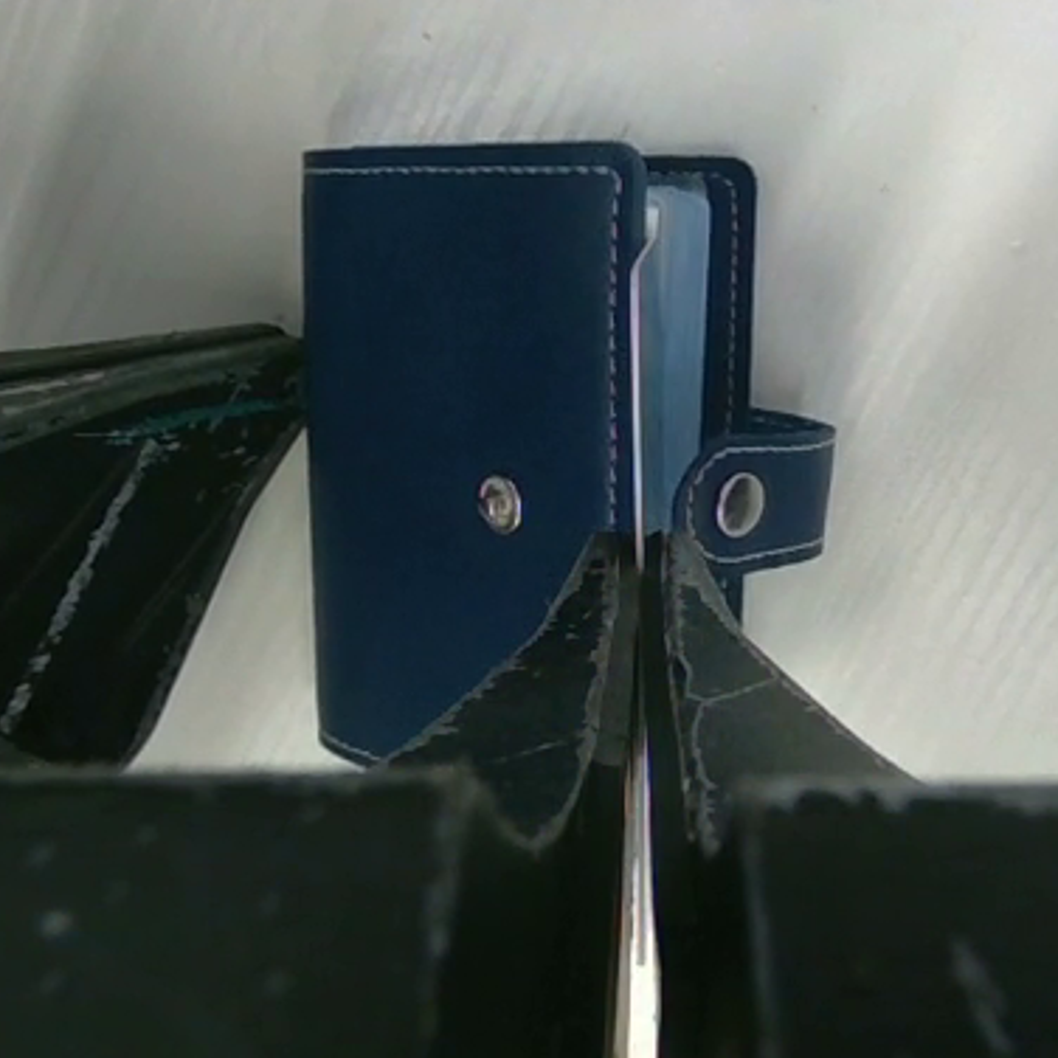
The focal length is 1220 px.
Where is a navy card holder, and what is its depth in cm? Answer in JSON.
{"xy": [538, 420], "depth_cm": 15.5}
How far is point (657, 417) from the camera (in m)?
0.153
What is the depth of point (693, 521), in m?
0.160
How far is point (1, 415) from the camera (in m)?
0.163
